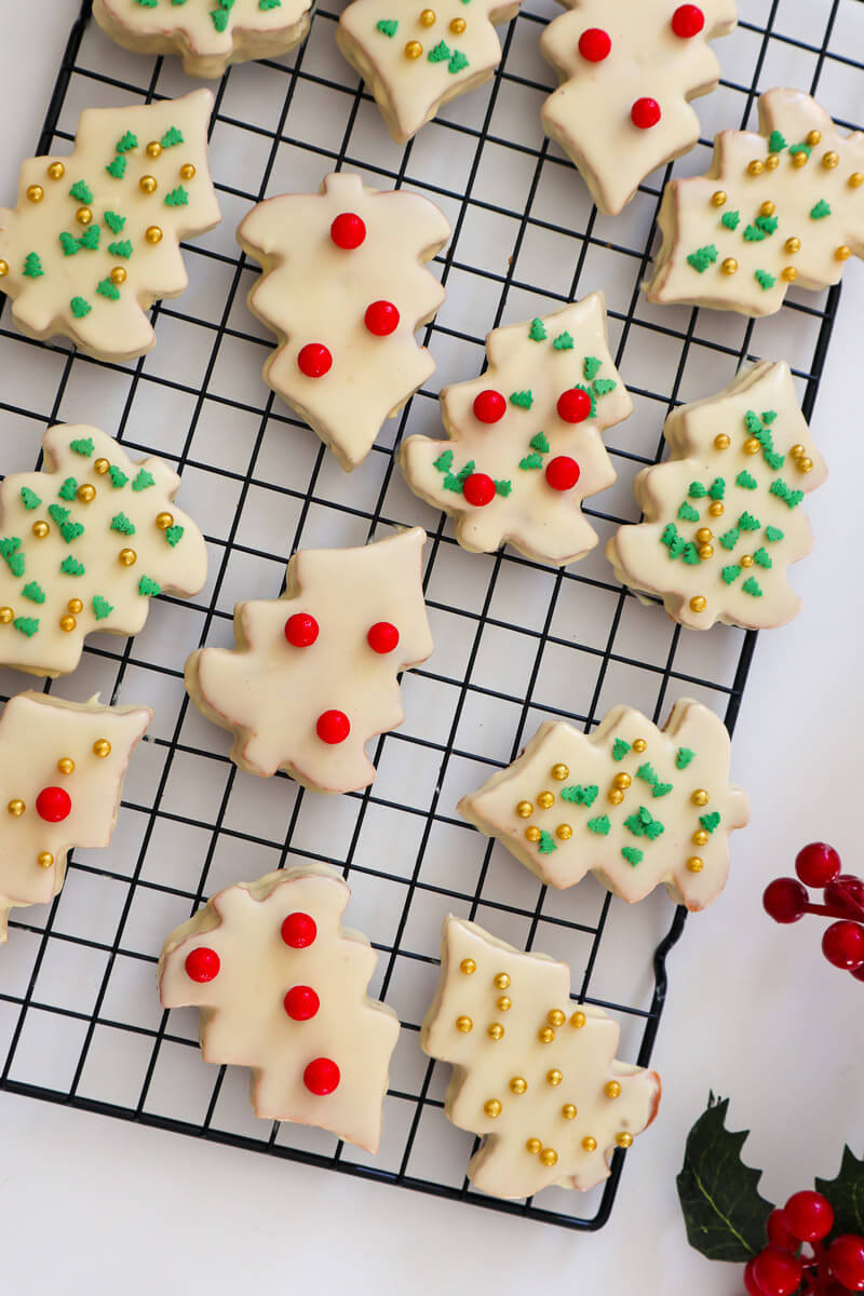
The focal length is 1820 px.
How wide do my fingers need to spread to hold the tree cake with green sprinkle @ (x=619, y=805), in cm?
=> 5.6 cm.
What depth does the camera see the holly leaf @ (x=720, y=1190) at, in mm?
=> 531 mm.
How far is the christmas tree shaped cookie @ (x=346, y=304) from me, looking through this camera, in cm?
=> 51.7 cm.
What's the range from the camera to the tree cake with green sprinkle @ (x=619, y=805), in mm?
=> 529 mm.
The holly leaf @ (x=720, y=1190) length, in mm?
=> 49 mm.
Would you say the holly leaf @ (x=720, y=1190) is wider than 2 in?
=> No.
